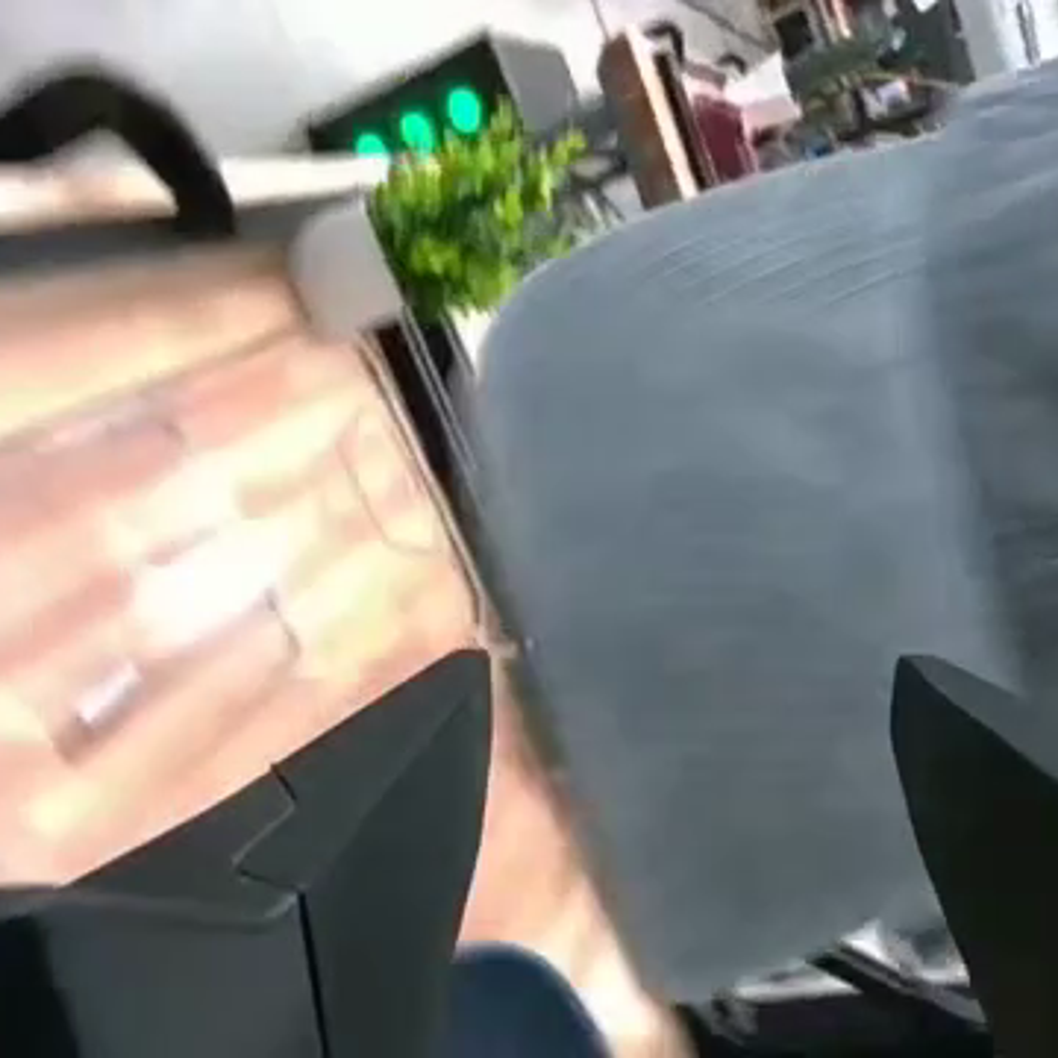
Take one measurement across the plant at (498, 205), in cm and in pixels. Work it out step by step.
Actual size: about 11.5 cm
Edge pixels: (392, 262), (566, 169)
Apparent size = sqrt((566 - 392)^2 + (262 - 169)^2) = 197 px
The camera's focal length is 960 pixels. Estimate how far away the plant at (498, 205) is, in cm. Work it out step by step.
Distance = focal length * actual size / apparent size = 960 * 11.5 / 197 = 56.0 cm
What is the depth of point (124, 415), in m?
0.436
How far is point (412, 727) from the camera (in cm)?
8.2
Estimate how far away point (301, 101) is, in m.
2.179
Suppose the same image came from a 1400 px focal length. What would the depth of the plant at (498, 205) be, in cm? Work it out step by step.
Distance = focal length * actual size / apparent size = 1400 * 11.5 / 197 = 81.7 cm
